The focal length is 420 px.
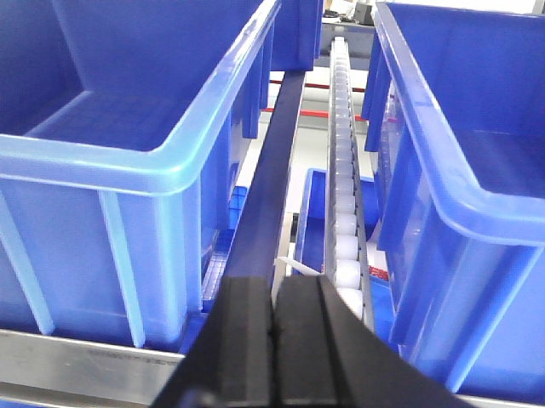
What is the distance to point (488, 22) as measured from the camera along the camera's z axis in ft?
1.813

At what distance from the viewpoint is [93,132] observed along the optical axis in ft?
1.857

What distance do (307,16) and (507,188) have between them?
1.318ft

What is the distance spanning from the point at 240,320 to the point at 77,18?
65.1 cm

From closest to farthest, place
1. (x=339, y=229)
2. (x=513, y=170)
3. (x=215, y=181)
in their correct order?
1. (x=215, y=181)
2. (x=339, y=229)
3. (x=513, y=170)

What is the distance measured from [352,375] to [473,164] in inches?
21.60

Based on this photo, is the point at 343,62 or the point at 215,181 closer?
the point at 215,181

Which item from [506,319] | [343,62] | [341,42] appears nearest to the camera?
[506,319]

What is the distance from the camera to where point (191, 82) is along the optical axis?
645 millimetres

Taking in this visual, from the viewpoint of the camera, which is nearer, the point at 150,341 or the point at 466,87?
the point at 150,341

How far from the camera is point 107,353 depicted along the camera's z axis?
281 mm

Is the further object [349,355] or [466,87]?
[466,87]

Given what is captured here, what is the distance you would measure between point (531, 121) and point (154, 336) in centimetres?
59.3

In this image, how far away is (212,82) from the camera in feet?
0.947

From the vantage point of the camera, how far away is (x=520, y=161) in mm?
563

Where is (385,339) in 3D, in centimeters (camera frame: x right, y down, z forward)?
(10.1, 13.5, 37.9)

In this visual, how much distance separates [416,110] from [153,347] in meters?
0.239

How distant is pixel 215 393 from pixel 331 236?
378 mm

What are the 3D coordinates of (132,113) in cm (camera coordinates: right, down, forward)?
(-20.4, -11.1, 61.8)

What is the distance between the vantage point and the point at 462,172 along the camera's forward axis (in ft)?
0.686

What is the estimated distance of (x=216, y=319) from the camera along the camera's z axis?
0.091 metres

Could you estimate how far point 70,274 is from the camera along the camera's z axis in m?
0.261

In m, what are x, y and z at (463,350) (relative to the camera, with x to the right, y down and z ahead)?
(0.113, 0.096, 0.251)
